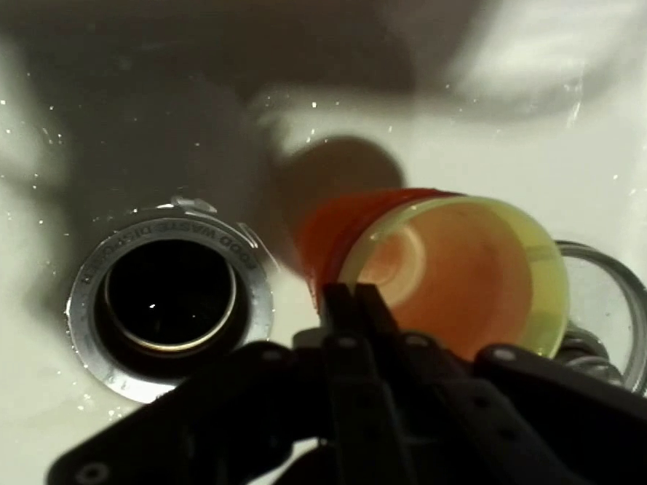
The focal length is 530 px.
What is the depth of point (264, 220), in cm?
29.1
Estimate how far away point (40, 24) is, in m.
0.243
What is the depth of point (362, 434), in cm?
8.8
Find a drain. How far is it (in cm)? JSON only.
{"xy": [170, 301], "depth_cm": 30.7}
